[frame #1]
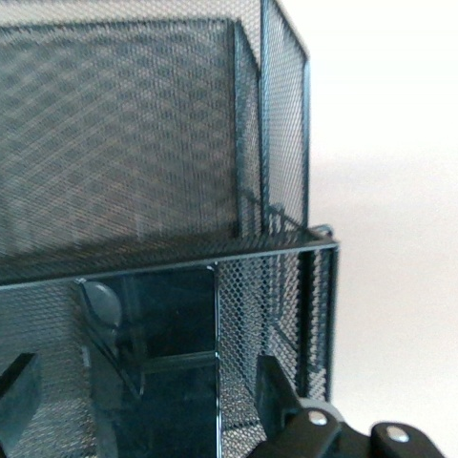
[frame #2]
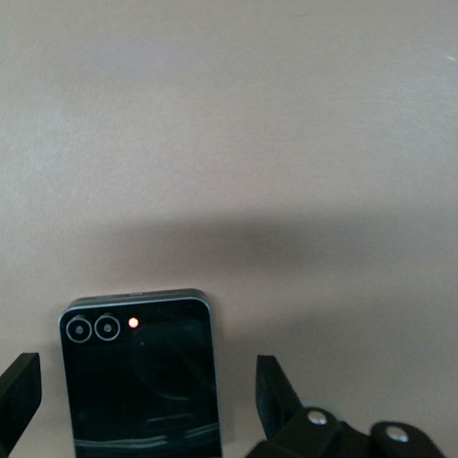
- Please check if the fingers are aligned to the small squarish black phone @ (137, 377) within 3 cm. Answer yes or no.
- Yes.
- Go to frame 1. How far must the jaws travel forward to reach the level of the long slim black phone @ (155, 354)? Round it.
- Approximately 3 cm.
